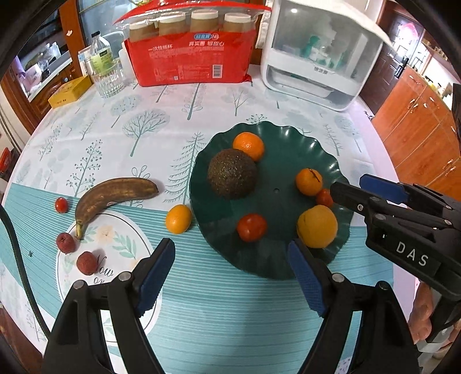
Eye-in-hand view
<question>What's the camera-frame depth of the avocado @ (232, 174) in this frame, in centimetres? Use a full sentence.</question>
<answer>The camera sees the avocado @ (232, 174) at a depth of 19.3 cm.</answer>
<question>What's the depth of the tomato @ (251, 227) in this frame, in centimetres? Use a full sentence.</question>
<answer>The camera sees the tomato @ (251, 227) at a depth of 19.5 cm.</answer>
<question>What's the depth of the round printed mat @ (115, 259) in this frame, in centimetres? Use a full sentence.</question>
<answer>The camera sees the round printed mat @ (115, 259) at a depth of 19.1 cm.</answer>
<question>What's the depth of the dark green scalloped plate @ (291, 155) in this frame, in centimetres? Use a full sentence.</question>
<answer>The camera sees the dark green scalloped plate @ (291, 155) at a depth of 27.2 cm.</answer>
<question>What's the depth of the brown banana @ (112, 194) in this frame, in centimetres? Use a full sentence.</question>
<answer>The camera sees the brown banana @ (112, 194) at a depth of 20.1 cm.</answer>
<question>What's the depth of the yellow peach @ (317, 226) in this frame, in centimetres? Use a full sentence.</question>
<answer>The camera sees the yellow peach @ (317, 226) at a depth of 18.3 cm.</answer>
